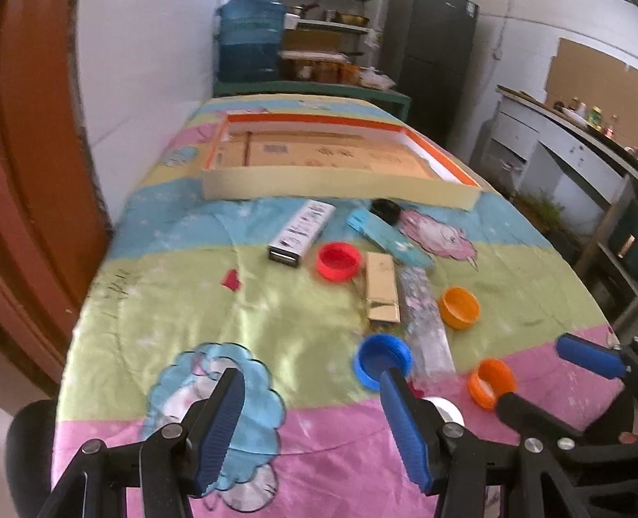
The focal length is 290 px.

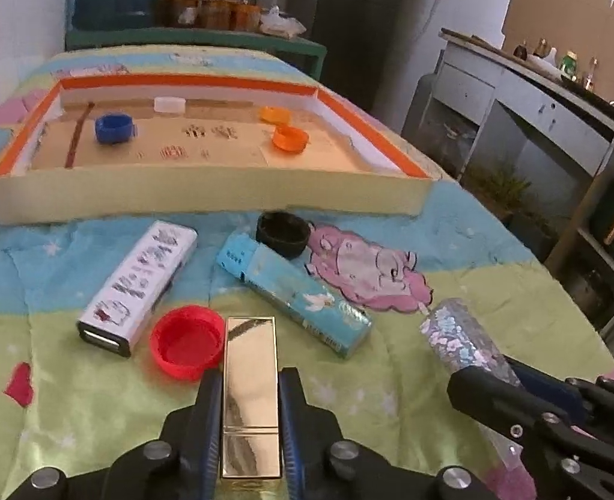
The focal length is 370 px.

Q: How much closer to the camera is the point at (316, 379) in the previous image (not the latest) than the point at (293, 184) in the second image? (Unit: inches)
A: 3 inches
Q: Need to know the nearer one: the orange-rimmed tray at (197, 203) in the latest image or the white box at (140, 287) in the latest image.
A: The white box
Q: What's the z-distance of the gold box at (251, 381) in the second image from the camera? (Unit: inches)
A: 4 inches
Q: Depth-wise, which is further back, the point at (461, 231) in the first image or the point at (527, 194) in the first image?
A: The point at (527, 194) in the first image
